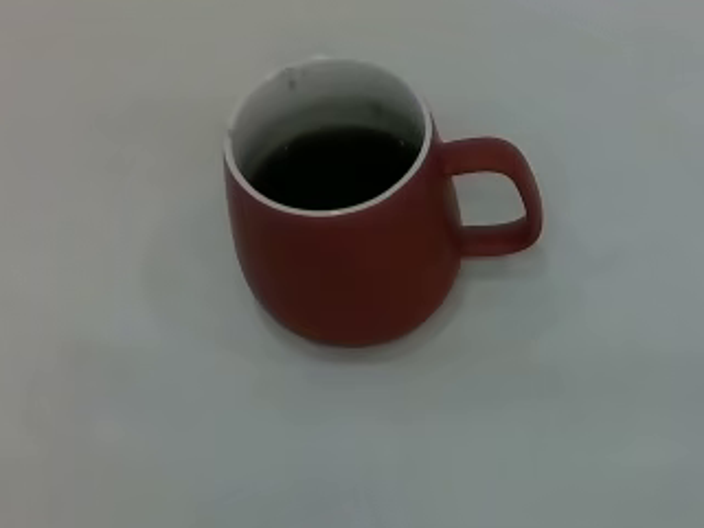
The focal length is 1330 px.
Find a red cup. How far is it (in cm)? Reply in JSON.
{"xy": [345, 248], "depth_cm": 50.7}
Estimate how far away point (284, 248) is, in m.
0.512
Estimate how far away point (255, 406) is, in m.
0.561
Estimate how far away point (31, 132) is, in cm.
63.6
